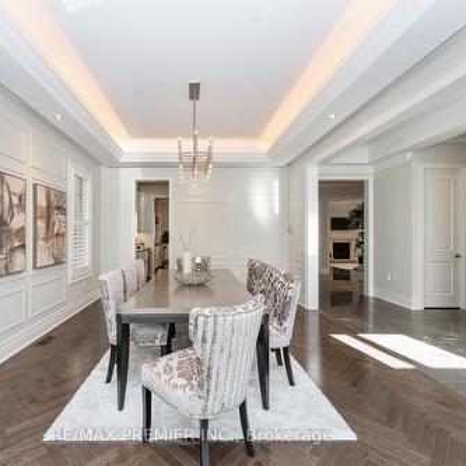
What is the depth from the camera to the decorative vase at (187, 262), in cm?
362.1
